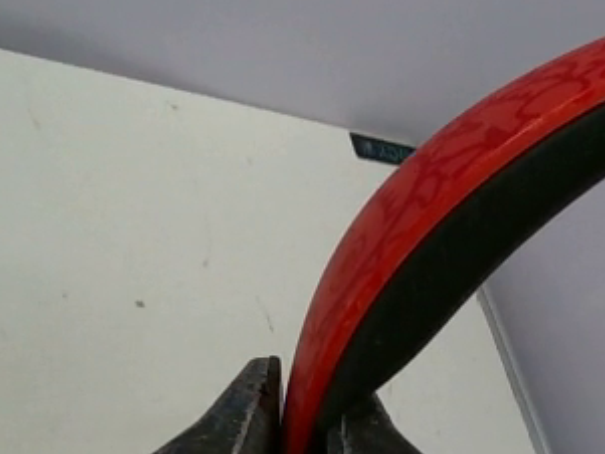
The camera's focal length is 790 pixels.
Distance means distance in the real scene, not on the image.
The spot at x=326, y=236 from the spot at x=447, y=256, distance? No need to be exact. 0.63 meters
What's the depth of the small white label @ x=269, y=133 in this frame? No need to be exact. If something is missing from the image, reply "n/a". n/a
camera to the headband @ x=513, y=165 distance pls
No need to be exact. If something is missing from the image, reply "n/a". 0.10 meters
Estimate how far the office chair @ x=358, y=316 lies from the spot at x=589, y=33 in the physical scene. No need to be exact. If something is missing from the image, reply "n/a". n/a
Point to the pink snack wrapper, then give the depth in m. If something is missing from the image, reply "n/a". n/a
